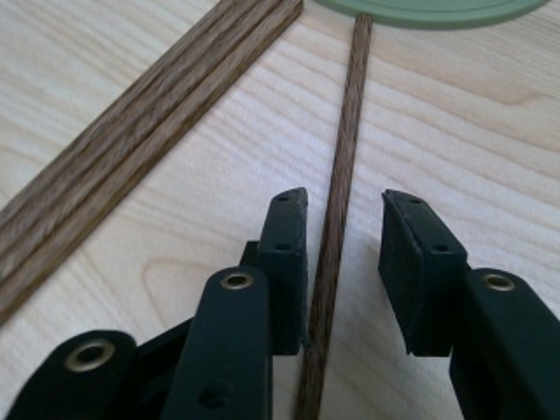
1. Which sits further from the lens, the spot at x=485, y=329 or the spot at x=107, y=170?
spot at x=107, y=170
2. Which sits further from the lens, the spot at x=441, y=294 or the spot at x=307, y=175?
spot at x=307, y=175
3. Which sits further from the lens, the spot at x=242, y=125 or the spot at x=417, y=317?
spot at x=242, y=125
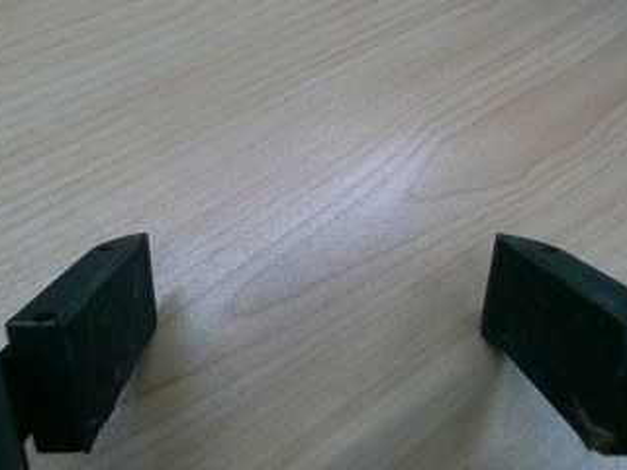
4. Which sits further from the lens, the spot at x=516, y=116 or the spot at x=322, y=328?
spot at x=516, y=116
5. Which sits further from the lens, the spot at x=504, y=343 or the spot at x=6, y=373?
spot at x=504, y=343
6. Which sits further from the lens, the spot at x=310, y=365 or the spot at x=265, y=143?
spot at x=265, y=143
